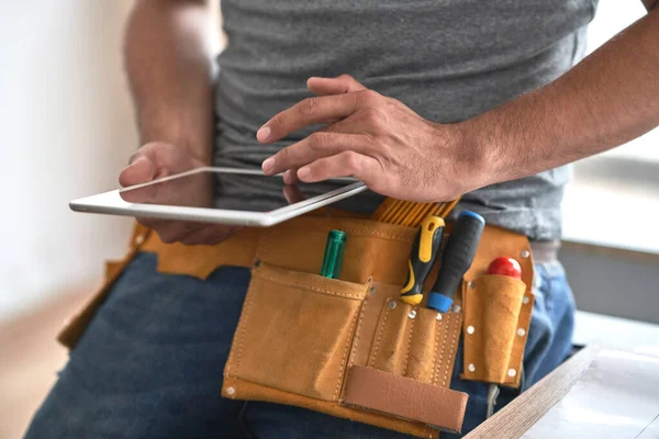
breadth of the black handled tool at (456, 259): 2.7 cm
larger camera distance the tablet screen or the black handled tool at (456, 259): The tablet screen
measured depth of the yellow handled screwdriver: 95.8 cm
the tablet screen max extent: 23.7 cm
